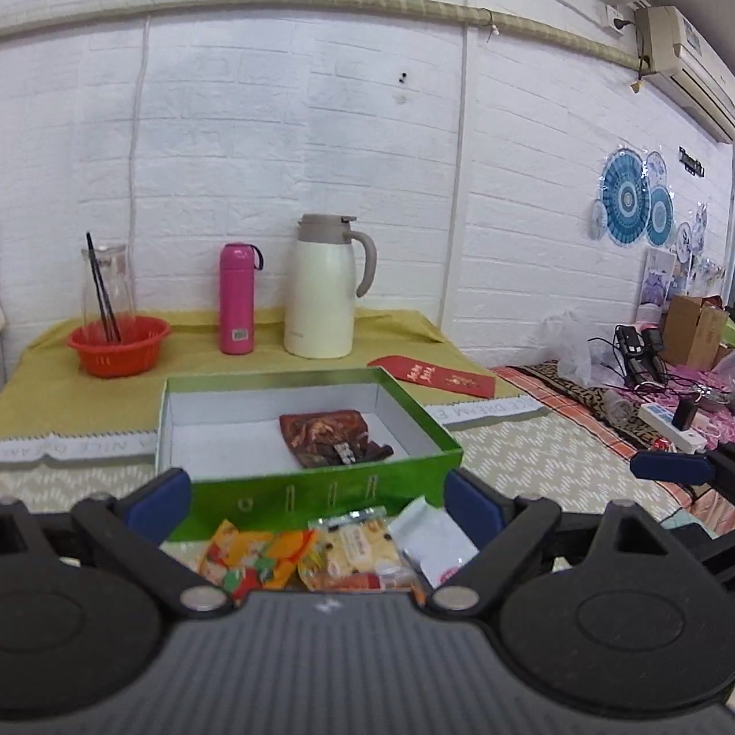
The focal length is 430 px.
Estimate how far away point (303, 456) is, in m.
0.467
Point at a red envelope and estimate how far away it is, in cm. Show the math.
Location: (434, 375)
Edges: (370, 361), (495, 389)
Apparent size = √((495 - 370)² + (389 - 361)²) = 128 px
Actual size ≈ 22.7 cm
Depth = focal length · actual size / apparent size = 430 · 22.7 / 128 = 76.3 cm
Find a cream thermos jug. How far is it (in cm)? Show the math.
Location: (327, 288)
Edges: (318, 359), (339, 215)
Apparent size = √((339 - 318)² + (359 - 215)²) = 146 px
Actual size ≈ 26.1 cm
Depth = focal length · actual size / apparent size = 430 · 26.1 / 146 = 76.9 cm
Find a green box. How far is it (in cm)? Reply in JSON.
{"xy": [319, 489], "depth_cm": 35.2}
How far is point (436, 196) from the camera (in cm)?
86.6
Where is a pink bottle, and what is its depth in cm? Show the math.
Location: (237, 298)
Edges: (241, 242), (241, 355)
Apparent size = 355 - 242 = 113 px
Actual size ≈ 20.2 cm
Depth = focal length · actual size / apparent size = 430 · 20.2 / 113 = 76.9 cm
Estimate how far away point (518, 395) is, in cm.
68.1
